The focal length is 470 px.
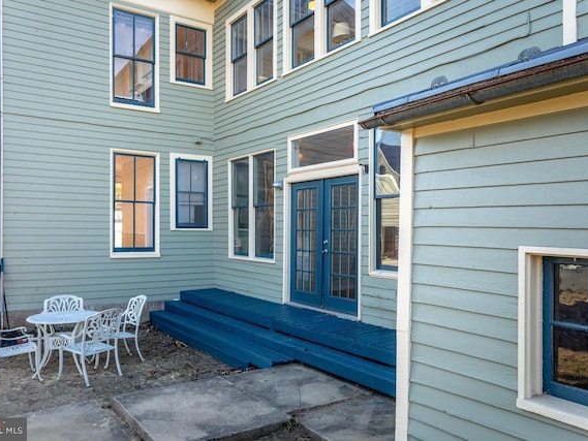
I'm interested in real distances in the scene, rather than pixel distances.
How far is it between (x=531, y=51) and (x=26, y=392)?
19.7 feet

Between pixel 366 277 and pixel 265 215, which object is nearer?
pixel 366 277

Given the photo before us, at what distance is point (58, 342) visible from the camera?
5735mm

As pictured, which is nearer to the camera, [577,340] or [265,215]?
[577,340]

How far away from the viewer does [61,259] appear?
7.87 metres

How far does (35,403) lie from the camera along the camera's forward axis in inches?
188

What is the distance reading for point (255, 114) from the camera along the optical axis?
8.09m

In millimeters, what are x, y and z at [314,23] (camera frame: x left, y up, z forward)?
(-293, 2802, 6732)

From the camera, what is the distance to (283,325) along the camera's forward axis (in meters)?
5.93

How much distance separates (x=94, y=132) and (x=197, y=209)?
7.57 ft

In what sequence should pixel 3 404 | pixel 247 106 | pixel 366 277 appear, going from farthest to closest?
pixel 247 106 → pixel 366 277 → pixel 3 404

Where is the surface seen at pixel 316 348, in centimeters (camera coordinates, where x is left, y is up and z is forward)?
(-25, -142, 525)

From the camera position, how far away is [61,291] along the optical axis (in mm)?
7844

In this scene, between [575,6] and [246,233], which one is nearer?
[575,6]

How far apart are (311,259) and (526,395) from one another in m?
4.44

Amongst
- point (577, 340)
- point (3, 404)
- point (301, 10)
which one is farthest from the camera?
point (301, 10)

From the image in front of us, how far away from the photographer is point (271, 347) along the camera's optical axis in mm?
5781

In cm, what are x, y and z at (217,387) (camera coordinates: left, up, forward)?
(74, -161, 455)

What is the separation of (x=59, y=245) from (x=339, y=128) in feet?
16.6

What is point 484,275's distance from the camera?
2.79 meters

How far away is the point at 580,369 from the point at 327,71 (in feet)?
16.7

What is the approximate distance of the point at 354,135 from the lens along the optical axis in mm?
6060

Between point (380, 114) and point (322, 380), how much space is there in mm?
2896
